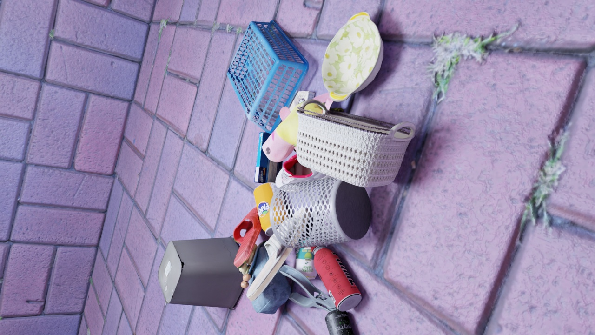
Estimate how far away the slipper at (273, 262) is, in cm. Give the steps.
Edges: (282, 243), (246, 296)
True size across the line of sight ≈ 16.2 cm
Apparent size = √((282 − 246)² + (296 − 243)²) = 64 px
Focal length ≈ 430 px
Depth = focal length × true size / apparent size = 430 × 16.2 / 64 = 108.8 cm
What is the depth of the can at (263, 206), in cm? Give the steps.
Edges: (274, 182), (267, 236)
True size across the line of sight ≈ 15.3 cm
Apparent size = √((274 − 267)² + (236 − 182)²) = 54 px
Depth = focal length × true size / apparent size = 430 × 15.3 / 54 = 121.8 cm
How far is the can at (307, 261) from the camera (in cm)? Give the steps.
Edges: (304, 247), (310, 280)
True size across the line of sight ≈ 8.4 cm
Apparent size = √((310 − 304)² + (280 − 247)²) = 34 px
Depth = focal length × true size / apparent size = 430 × 8.4 / 34 = 106.2 cm
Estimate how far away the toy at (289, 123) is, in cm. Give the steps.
Edges: (328, 93), (270, 160)
True size across the line of sight ≈ 22.8 cm
Apparent size = √((328 − 270)² + (160 − 93)²) = 89 px
Depth = focal length × true size / apparent size = 430 × 22.8 / 89 = 110.2 cm
